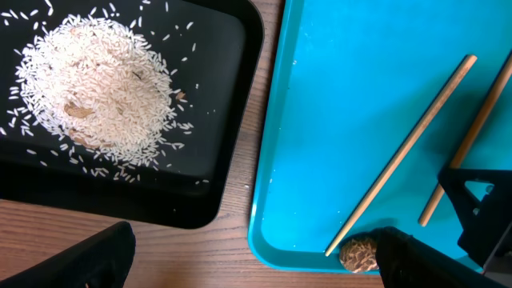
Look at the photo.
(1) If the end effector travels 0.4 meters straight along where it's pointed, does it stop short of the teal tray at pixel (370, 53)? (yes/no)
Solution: no
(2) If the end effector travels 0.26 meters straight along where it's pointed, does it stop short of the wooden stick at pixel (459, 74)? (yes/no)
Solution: no
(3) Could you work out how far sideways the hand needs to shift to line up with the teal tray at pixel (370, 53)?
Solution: 9.8 centimeters right
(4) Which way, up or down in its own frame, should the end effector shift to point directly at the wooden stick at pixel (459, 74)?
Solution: up
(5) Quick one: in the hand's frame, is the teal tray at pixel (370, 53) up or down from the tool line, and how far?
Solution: 4.5 centimeters up
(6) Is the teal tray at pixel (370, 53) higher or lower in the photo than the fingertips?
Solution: higher
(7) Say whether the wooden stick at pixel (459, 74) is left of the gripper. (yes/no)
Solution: no
